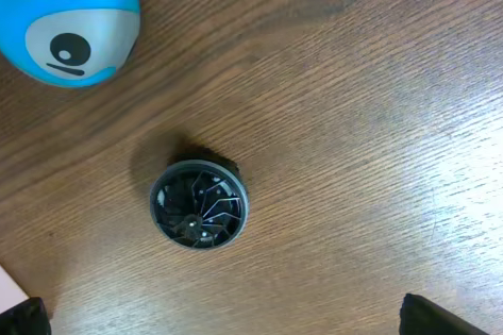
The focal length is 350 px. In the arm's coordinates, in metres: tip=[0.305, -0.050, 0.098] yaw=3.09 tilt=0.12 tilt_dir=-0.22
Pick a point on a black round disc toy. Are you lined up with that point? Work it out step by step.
Black round disc toy: pixel (198, 198)
Going straight down, the gripper lands at: (235, 191)
Error right in the picture ≈ -0.018 m
Error up in the picture ≈ -0.004 m
Picture right, in the arm's axes = (cos(yaw), sin(yaw)) = (cos(3.09), sin(3.09)) = (-0.999, 0.052)
Picture up, in the arm's axes = (-sin(yaw), cos(yaw)) = (-0.052, -0.999)
Move = error right * picture right + error up * picture up = -0.018 * (-0.999, 0.052) + (-0.004) * (-0.052, -0.999) = (0.018, 0.003) m
New position = tip + move = (0.305, -0.050) + (0.018, 0.003) = (0.323, -0.047) m
Distance to move = sqrt(0.018^2 + 0.003^2) = 0.018 m
Lined up (within 0.02 m)? 0.018 < 0.02, so yes
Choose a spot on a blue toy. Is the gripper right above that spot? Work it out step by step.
Blue toy: pixel (65, 38)
Going straight down, the gripper lands at: (235, 191)
Error right in the picture ≈ -0.060 m
Error up in the picture ≈ 0.071 m
Picture right, in the arm's axes = (cos(yaw), sin(yaw)) = (cos(3.09), sin(3.09)) = (-0.999, 0.052)
Picture up, in the arm's axes = (-sin(yaw), cos(yaw)) = (-0.052, -0.999)
Move = error right * picture right + error up * picture up = -0.060 * (-0.999, 0.052) + 0.071 * (-0.052, -0.999) = (0.056, -0.074) m
New position = tip + move = (0.305, -0.050) + (0.056, -0.074) = (0.361, -0.124) m
Distance to move = sqrt(0.056^2 + (-0.074)^2) = 0.093 m
Lined up (within 0.02 m)? 0.093 >= 0.02, so no
